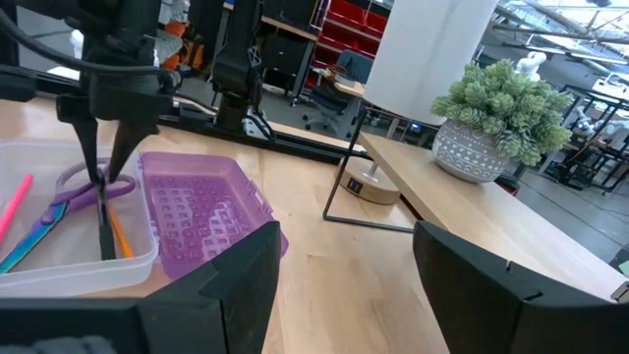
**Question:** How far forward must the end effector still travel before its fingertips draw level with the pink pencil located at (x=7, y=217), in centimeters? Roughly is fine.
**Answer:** Close to 16 cm.

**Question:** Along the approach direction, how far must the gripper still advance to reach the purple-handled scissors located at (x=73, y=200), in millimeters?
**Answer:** I'd say 194 mm.

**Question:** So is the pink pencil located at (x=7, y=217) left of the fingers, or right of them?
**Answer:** It's left for the pink pencil located at (x=7, y=217).

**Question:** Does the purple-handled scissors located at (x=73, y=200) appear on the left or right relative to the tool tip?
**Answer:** Left, as far as I can tell.

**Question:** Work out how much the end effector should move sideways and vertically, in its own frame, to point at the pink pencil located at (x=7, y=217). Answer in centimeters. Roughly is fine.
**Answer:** The sideways and vertical offset from the gripper's axis to the pink pencil located at (x=7, y=217) is 29 cm to the left and 8 cm down.

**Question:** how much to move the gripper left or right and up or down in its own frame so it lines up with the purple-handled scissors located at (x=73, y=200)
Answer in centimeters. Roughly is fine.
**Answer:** Move the gripper 26 cm to the left and 8 cm down.

